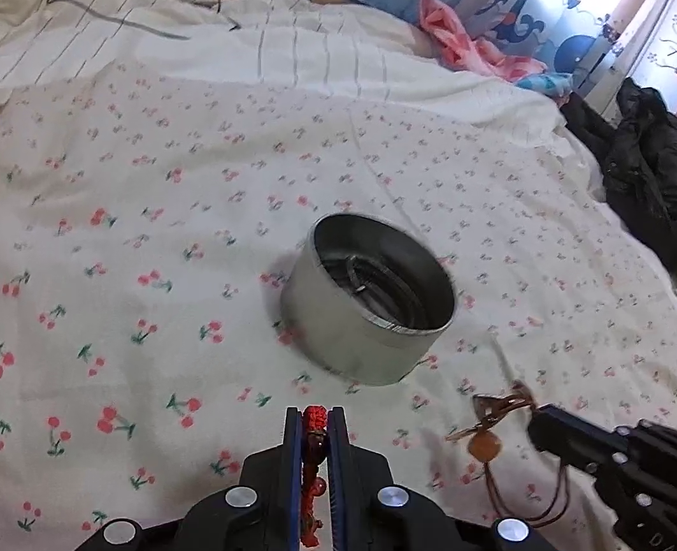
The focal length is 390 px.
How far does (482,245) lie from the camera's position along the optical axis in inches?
14.12

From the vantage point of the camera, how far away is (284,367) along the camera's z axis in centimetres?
19.6

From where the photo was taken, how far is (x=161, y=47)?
422 mm

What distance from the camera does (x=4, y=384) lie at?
124 mm

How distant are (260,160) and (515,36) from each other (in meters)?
1.189

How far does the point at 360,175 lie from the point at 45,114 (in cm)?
30.9

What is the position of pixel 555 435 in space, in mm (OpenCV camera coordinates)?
(102, 70, 152)

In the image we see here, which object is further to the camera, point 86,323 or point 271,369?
point 271,369

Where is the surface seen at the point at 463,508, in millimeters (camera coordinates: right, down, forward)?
(71, 124, 179)

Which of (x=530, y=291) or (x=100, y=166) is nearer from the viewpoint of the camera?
(x=100, y=166)

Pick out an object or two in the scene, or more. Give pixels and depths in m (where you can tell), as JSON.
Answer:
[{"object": "round metal tin", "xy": [369, 314]}, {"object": "brown cord necklace", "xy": [485, 448]}, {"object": "cherry-print sheet", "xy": [89, 353], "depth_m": 0.150}]

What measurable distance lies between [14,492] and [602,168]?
108.9 centimetres

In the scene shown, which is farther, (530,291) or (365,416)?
(530,291)

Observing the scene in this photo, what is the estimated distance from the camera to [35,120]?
10.06 inches

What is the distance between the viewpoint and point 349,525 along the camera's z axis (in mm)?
66

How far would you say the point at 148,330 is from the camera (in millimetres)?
170

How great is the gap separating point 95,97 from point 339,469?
1.243 ft

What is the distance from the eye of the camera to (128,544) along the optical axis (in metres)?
0.054
